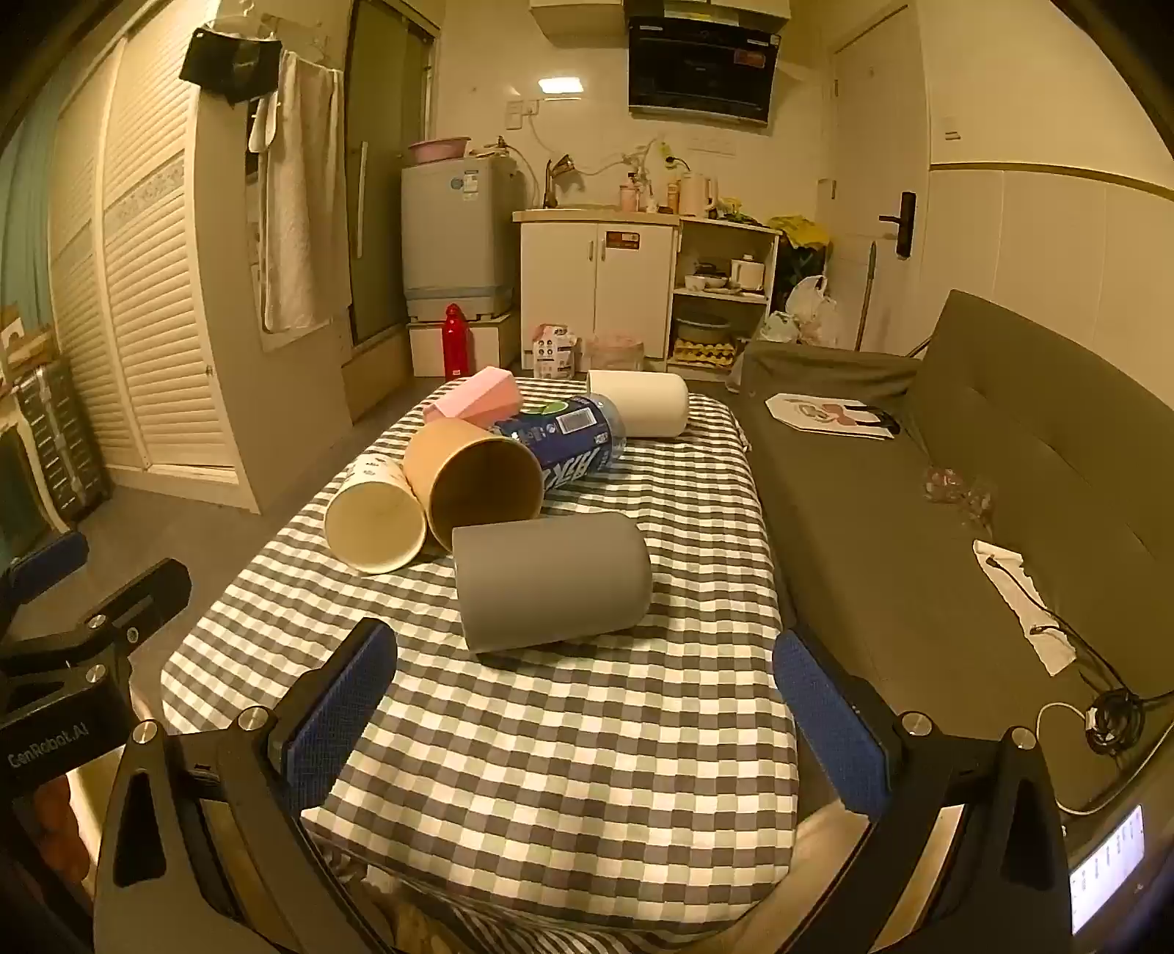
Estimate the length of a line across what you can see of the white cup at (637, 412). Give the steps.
Real size ≈ 7.0 cm
Opposite edges: (637, 370), (637, 438)
Size in pixels = 438 - 370 = 68 px
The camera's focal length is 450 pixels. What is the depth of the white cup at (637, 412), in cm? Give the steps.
Depth = focal length × real size / size in pixels = 450 × 7.0 / 68 = 46.3 cm
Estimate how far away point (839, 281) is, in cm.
170.4
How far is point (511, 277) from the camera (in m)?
1.999
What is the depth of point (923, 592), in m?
0.549
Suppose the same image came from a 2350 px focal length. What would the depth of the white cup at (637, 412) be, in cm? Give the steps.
Depth = focal length × real size / size in pixels = 2350 × 7.0 / 68 = 241.9 cm
